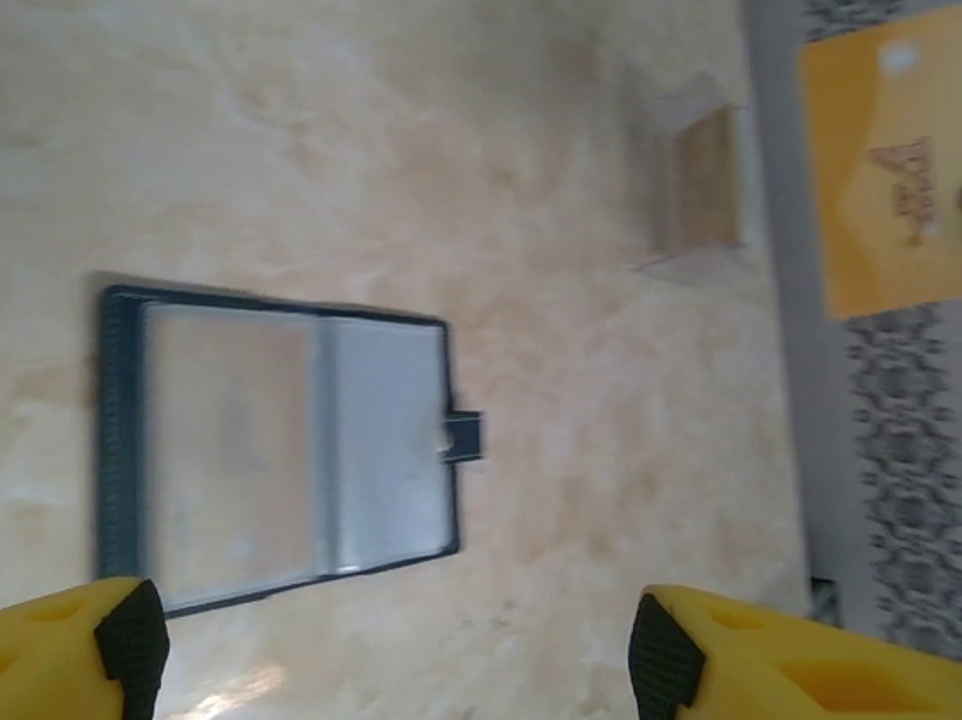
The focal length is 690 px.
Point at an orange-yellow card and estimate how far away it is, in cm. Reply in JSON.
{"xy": [882, 86], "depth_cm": 20.0}
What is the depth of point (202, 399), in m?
0.223
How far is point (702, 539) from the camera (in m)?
0.481
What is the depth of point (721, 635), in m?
0.074
